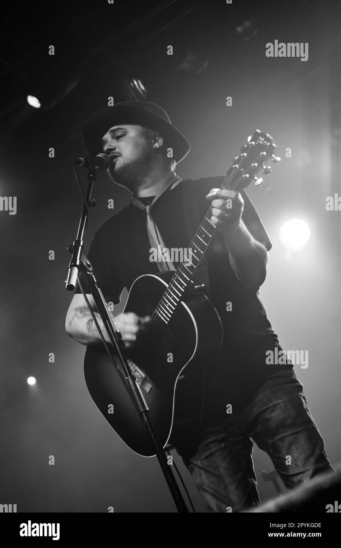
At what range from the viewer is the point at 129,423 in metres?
1.96

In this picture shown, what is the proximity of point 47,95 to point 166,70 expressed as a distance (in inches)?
28.2

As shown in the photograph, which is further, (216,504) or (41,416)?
(41,416)

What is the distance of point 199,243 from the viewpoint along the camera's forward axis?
1921 mm

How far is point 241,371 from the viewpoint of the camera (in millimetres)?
1874

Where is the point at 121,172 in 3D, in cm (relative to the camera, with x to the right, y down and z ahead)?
(-28, -58, 227)

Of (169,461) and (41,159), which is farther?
(41,159)

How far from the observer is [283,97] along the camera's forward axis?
2498 millimetres

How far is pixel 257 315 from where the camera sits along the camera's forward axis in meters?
1.97

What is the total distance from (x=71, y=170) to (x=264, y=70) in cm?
136

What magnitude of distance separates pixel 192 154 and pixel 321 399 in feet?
5.10

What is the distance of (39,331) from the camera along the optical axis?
2.45 metres

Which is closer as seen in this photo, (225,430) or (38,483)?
(225,430)

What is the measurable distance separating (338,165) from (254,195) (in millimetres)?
595

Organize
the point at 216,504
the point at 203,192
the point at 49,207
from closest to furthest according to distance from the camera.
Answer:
the point at 216,504 → the point at 203,192 → the point at 49,207

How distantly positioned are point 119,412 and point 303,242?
1455 millimetres

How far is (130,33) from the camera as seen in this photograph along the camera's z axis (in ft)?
7.16

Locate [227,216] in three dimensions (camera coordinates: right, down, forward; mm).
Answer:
(254, -254, 1756)

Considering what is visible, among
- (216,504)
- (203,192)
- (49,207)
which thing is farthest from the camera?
(49,207)

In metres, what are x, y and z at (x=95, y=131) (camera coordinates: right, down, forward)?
(-0.45, -0.85, 2.36)

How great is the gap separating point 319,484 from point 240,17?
97.3 inches

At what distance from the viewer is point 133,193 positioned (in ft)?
7.51

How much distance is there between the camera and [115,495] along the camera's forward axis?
2.10 meters
